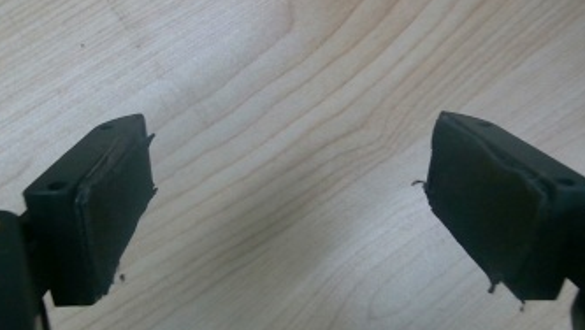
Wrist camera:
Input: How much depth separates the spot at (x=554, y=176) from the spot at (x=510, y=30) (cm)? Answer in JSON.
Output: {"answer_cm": 10.6}
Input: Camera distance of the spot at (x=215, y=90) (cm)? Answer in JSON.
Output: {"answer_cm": 16.1}
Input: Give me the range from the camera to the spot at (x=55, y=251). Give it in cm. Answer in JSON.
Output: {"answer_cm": 6.9}
